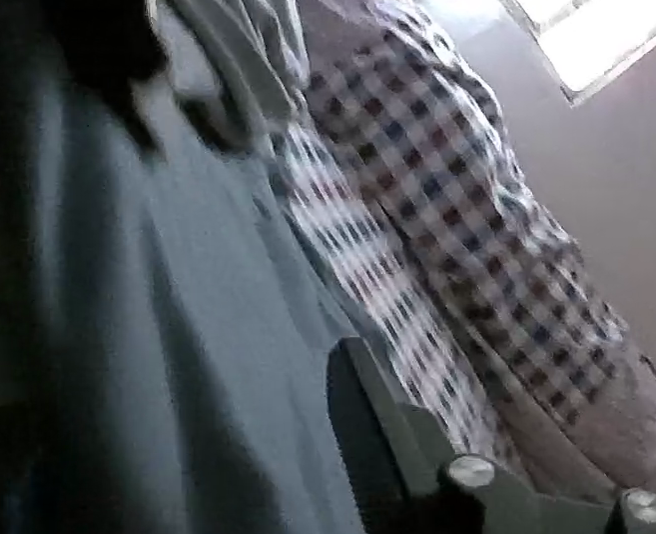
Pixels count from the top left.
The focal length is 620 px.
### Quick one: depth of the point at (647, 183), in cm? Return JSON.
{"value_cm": 129.5}

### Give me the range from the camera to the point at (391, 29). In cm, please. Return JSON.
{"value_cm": 84.0}

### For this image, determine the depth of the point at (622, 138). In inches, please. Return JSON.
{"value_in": 51.0}

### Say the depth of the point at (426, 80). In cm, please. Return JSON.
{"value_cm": 85.0}

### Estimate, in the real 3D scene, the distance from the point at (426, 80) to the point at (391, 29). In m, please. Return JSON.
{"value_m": 0.089}

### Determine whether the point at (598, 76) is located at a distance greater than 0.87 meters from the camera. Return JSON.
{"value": true}

